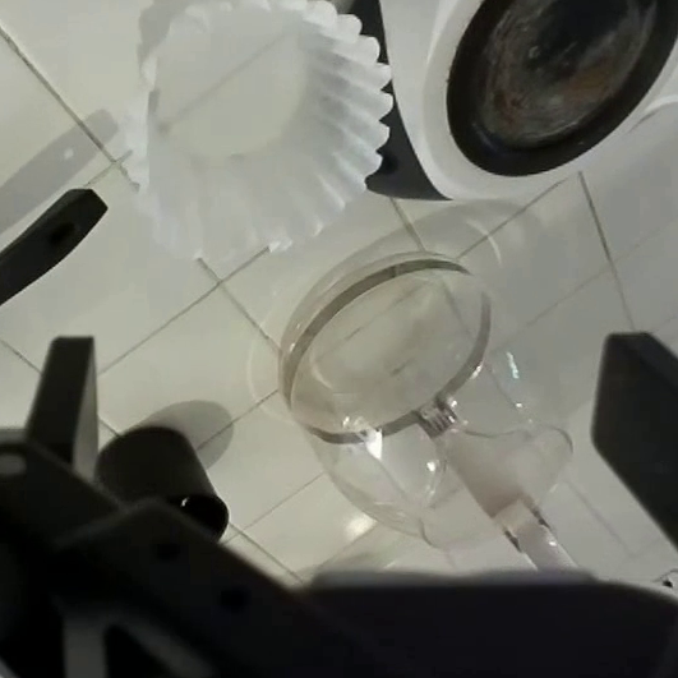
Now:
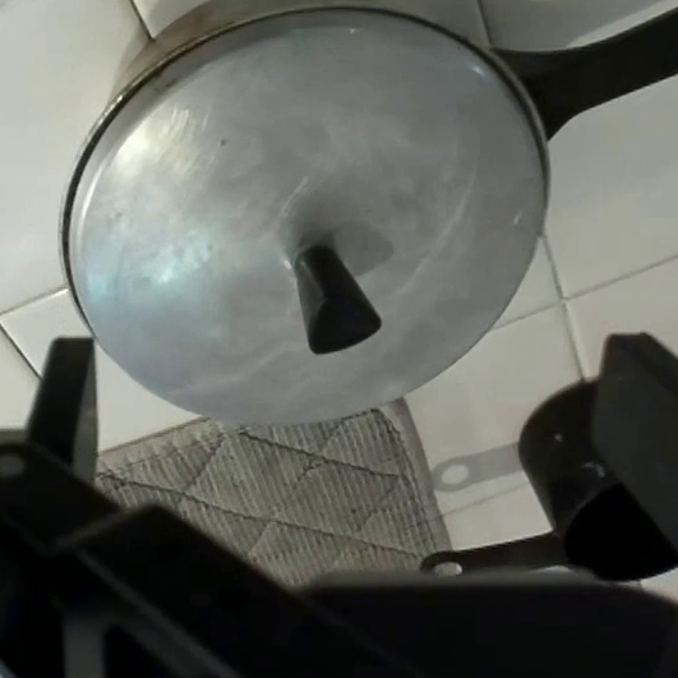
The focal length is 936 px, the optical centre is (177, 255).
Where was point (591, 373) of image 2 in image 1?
[122, 428]
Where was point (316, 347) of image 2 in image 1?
out of view
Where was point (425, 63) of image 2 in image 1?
out of view
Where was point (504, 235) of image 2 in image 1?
out of view
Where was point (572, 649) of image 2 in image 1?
on the gripper
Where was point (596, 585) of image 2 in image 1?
on the gripper
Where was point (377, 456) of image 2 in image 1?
out of view
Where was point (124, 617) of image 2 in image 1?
on the gripper
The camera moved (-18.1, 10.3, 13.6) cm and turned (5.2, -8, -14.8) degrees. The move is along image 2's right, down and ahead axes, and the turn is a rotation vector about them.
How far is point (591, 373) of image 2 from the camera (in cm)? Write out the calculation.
Match in image 1: (122, 428)
Lens distortion: small
With the camera's turn undone = (122, 428) rotated by (-5.2, 8, 14.8) degrees = (197, 513)
Parallax in x = 197 - 591 = -394 px
Pixels from centre = 197 - 177 = 20 px
Depth = (focal length · move right - pixels from centre · move ahead) / parallax = (936 · (-18.1) - 20 · 13.6) / (-394) = (-16941.6 - 272) / (-394) = -17213.6 / (-394) = 43.7 cm
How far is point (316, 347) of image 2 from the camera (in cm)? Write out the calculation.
Match in image 1: out of view, so can't triangulate
Depth ≈ 27.4 cm
